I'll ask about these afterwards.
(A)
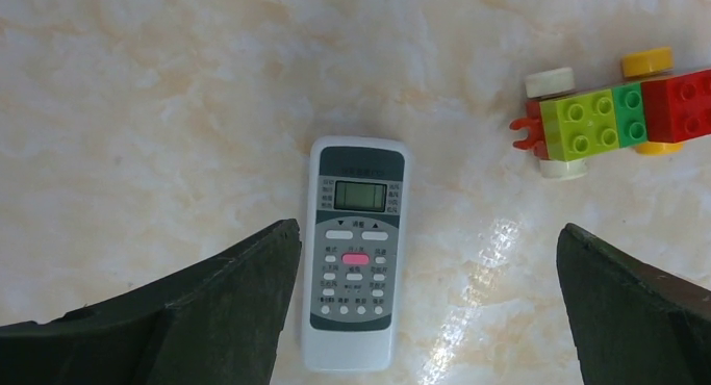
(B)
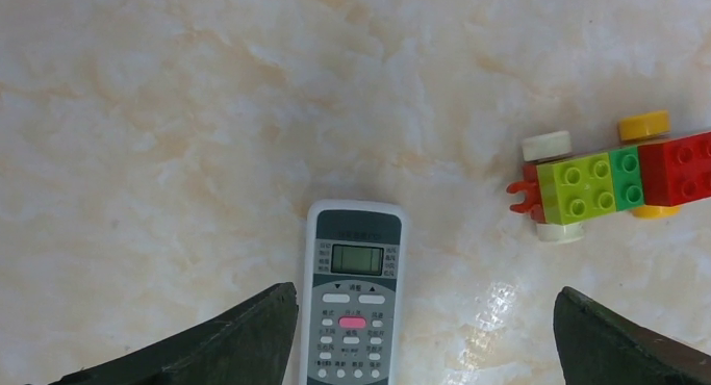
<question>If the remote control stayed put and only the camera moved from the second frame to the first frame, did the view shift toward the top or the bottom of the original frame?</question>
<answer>the bottom</answer>
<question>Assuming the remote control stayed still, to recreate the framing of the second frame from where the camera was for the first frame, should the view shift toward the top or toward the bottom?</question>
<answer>toward the top</answer>
